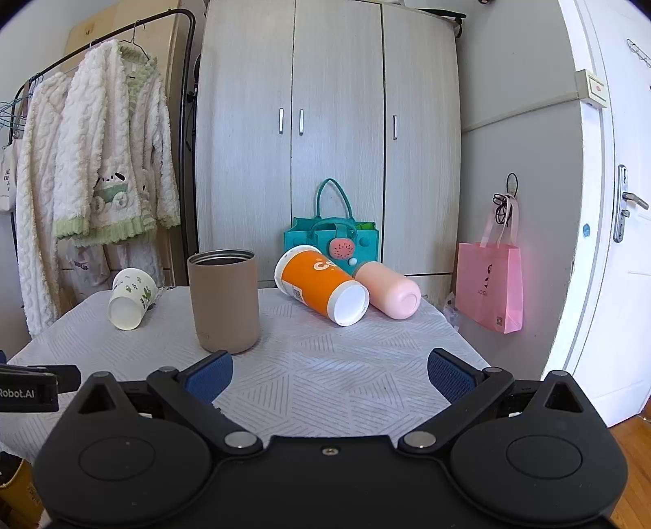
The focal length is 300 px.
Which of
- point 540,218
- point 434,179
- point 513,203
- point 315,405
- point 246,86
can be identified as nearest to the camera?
point 315,405

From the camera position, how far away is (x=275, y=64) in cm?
87.9

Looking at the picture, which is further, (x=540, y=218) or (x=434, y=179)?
(x=434, y=179)

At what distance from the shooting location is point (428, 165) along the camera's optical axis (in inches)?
43.14

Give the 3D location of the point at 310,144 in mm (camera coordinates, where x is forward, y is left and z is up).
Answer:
(1002, 66, 501)

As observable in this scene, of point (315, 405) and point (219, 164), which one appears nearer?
point (315, 405)

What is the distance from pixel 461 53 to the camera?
3.131ft

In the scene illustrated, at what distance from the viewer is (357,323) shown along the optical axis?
401mm

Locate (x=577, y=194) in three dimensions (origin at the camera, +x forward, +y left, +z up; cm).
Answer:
(54.5, -62.4, 22.6)

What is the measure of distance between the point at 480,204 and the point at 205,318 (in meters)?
1.100

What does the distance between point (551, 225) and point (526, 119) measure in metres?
0.355

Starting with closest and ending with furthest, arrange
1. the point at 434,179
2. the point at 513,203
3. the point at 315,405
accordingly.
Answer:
the point at 315,405
the point at 513,203
the point at 434,179

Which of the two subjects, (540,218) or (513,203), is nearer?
(540,218)

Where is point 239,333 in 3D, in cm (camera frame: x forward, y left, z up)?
(30.5, 9.3, -5.0)

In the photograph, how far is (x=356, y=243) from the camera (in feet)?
3.029

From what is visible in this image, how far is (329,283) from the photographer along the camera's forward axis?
386mm

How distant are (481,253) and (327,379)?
85.2cm

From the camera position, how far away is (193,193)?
100.6 cm

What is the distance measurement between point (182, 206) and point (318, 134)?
0.559 meters

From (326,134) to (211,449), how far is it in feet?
3.631

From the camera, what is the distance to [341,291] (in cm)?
37.2

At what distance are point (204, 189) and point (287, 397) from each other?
95.0 centimetres

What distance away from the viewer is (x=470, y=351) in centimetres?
33.1
